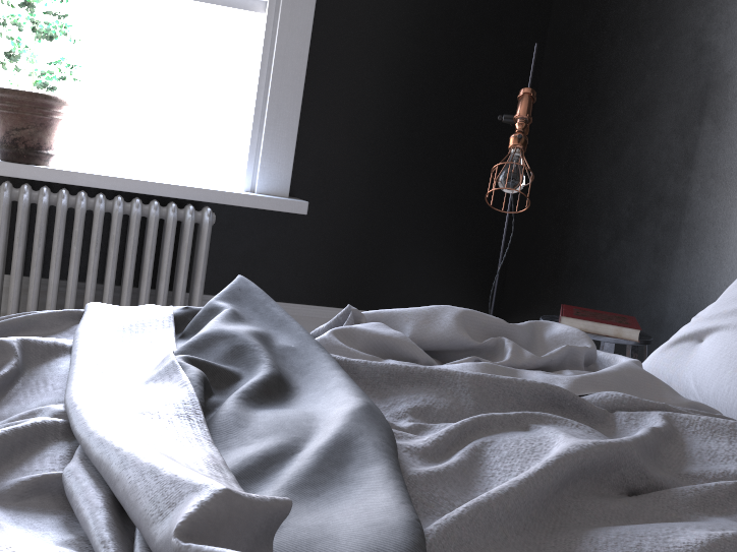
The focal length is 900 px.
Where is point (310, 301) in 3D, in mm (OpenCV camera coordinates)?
(-322, 142, 5027)

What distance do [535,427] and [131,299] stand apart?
3.40 metres

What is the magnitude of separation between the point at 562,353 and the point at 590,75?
2.84 m

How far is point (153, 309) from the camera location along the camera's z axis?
2.19 m

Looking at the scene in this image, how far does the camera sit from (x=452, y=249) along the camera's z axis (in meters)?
5.23

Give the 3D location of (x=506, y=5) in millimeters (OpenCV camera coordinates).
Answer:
(770, -1516, 5086)

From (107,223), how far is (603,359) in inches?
120

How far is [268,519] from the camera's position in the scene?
95 cm

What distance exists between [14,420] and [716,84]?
128 inches

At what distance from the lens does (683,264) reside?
12.6ft

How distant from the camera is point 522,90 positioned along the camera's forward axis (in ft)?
12.6

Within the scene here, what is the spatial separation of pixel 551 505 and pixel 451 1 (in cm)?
408

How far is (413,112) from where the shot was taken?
5025 millimetres

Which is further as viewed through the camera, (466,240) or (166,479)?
(466,240)

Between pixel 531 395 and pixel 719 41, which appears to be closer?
pixel 531 395

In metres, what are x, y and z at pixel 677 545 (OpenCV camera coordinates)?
(0.41, 0.36, 1.23)

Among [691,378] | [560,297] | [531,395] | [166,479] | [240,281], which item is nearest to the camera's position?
[166,479]

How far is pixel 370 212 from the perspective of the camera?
5.05m

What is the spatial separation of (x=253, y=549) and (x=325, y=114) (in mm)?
4114

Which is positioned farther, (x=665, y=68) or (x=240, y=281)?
(x=665, y=68)

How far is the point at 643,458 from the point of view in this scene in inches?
62.6

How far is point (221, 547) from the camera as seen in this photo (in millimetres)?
898

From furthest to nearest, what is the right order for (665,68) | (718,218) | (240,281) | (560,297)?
(560,297) > (665,68) > (718,218) > (240,281)
